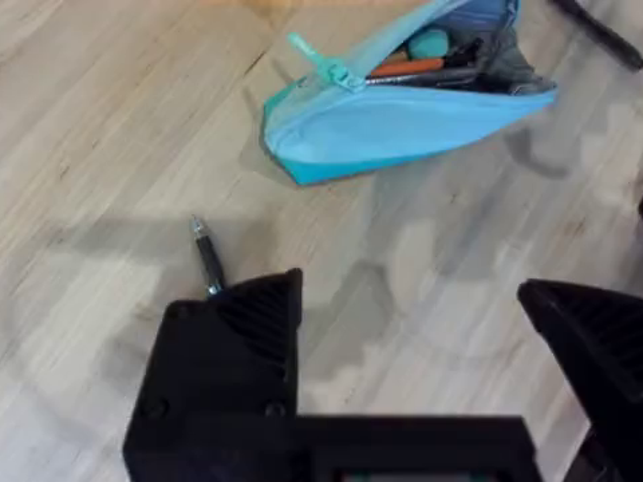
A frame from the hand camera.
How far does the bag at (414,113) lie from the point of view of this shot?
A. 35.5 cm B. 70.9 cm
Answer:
A. 35.5 cm
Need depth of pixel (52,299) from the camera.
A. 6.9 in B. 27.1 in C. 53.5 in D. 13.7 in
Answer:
D. 13.7 in
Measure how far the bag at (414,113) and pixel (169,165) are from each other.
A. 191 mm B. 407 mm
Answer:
A. 191 mm
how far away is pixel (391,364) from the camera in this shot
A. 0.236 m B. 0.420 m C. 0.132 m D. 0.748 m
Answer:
B. 0.420 m
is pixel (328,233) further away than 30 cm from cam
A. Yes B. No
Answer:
A. Yes
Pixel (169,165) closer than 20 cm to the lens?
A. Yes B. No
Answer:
B. No
